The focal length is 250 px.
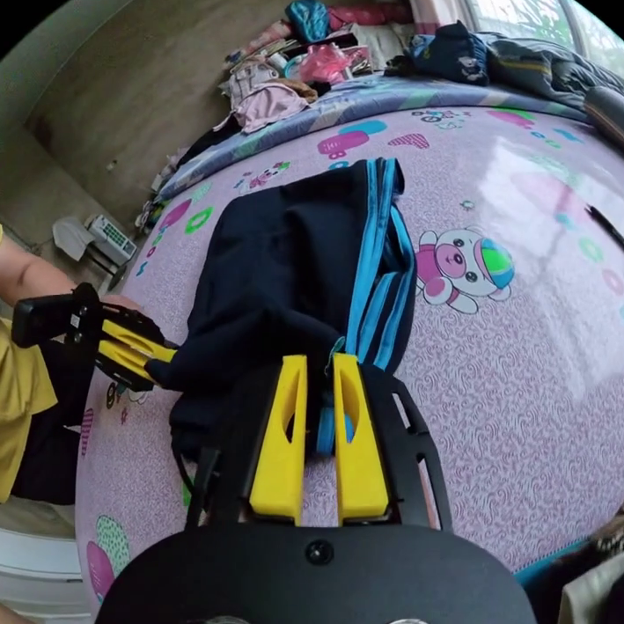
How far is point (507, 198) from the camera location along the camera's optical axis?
40.6 cm

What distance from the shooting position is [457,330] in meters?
0.303

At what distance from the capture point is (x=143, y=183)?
3.992m

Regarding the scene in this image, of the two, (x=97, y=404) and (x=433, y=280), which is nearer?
(x=433, y=280)

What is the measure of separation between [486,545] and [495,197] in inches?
23.55

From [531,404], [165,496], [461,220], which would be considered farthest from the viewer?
[461,220]

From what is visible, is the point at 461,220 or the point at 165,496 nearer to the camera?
the point at 165,496

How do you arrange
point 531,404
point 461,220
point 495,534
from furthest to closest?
point 461,220, point 531,404, point 495,534

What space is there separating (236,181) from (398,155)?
630 mm

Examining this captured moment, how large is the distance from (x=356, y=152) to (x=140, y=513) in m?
1.067

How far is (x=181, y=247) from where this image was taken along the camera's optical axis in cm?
76.0

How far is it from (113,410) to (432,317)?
72.8cm

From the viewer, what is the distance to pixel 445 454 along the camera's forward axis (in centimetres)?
22.4

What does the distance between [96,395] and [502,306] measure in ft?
3.248

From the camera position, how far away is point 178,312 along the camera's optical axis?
551 mm

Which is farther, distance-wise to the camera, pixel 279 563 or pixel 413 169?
pixel 413 169

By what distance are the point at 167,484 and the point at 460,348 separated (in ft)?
1.665

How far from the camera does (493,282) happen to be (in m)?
0.322

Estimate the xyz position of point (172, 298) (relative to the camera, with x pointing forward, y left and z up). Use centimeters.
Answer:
(59.8, 36.4, 4.6)

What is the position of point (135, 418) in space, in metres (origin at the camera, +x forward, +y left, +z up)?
(0.429, 0.394, -0.215)

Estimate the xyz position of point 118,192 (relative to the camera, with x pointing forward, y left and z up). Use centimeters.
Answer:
(392.3, 386.8, 263.8)

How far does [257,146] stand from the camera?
1.042m

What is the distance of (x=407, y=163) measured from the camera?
57.8 centimetres
